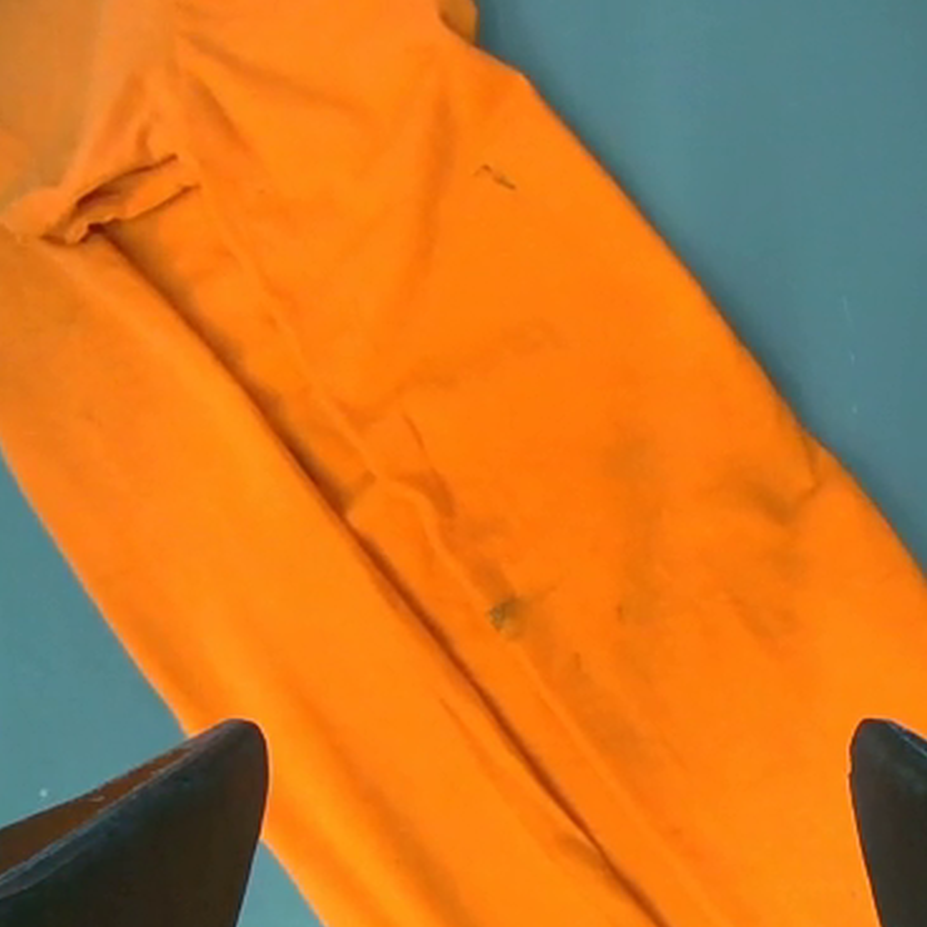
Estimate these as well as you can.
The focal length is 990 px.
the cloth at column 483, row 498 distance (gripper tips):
16.8 centimetres.
